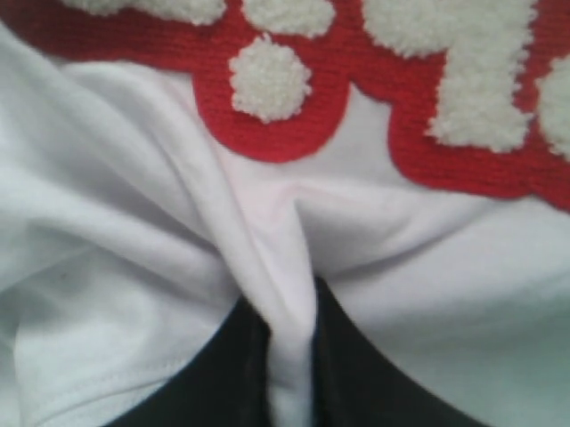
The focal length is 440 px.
How far back from the lens is the spot at (268, 142)?
1: 1.3 cm 2: 10.5 cm 3: 2.6 cm 4: 5.2 cm
2
Let me know the depth of the spot at (306, 94).
1: 2.0 cm 2: 6.0 cm 3: 10.3 cm 4: 3.5 cm
3
In this picture, how far from the camera is the spot at (205, 376)?
1: 7.1 cm 2: 12.7 cm
1
How far away does the spot at (24, 146) sit from the point where this was shot?
1: 4.9 cm 2: 23.4 cm 3: 10.7 cm 4: 2.2 cm
3
So which is further, the spot at (465, 102) or the spot at (211, 405)?
1: the spot at (211, 405) 2: the spot at (465, 102)
2
